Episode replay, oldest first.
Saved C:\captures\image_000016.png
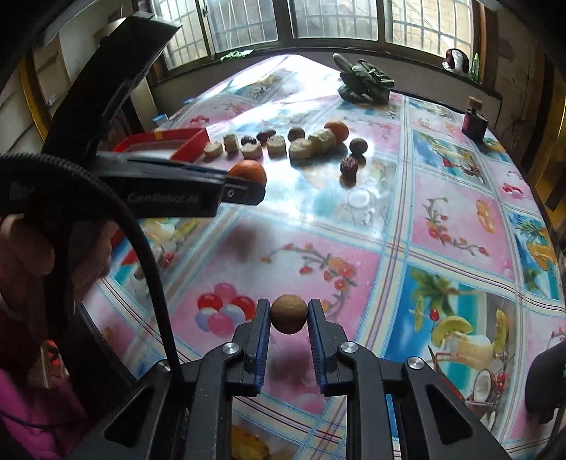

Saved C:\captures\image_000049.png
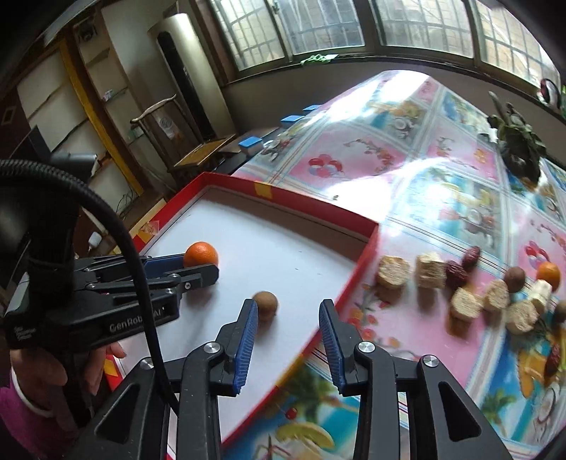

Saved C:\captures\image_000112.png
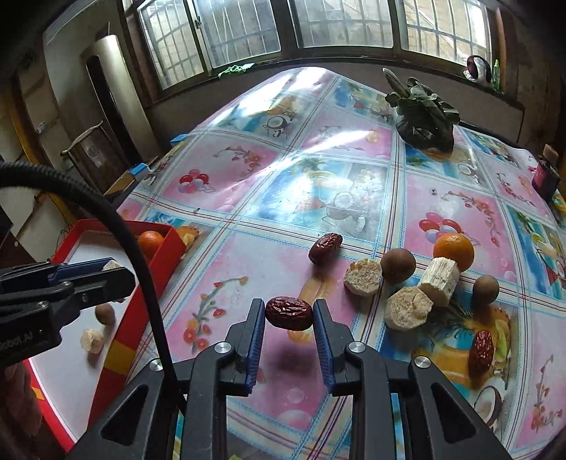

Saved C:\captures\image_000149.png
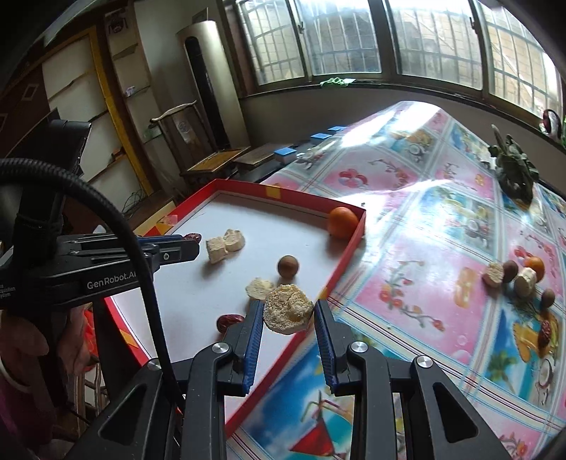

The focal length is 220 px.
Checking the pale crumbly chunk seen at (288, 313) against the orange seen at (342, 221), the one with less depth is the pale crumbly chunk.
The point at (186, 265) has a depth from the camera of 0.253 metres.
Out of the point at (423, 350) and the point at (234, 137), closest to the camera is the point at (423, 350).
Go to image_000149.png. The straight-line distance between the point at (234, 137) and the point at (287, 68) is 0.821 metres.
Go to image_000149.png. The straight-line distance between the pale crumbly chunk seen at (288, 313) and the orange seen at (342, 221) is 0.141 metres.
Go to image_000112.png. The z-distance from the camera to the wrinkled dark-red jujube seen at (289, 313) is 0.113 metres.
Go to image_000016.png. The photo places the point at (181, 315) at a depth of 0.153 metres.
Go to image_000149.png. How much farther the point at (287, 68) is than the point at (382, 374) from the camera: 1.361 metres.
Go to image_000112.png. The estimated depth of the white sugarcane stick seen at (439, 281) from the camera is 0.111 metres.
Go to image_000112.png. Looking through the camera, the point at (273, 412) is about 0.104 metres away.
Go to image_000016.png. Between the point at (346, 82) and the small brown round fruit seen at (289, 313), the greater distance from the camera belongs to the point at (346, 82).
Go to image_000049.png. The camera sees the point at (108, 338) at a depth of 0.076 metres.
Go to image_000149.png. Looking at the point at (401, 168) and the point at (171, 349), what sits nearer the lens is the point at (171, 349).
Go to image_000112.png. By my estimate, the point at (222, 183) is 0.265 metres from the camera.
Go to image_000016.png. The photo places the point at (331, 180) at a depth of 0.224 metres.
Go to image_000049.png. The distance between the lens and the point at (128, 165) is 1.399 metres.
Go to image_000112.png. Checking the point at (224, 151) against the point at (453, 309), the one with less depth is the point at (453, 309).
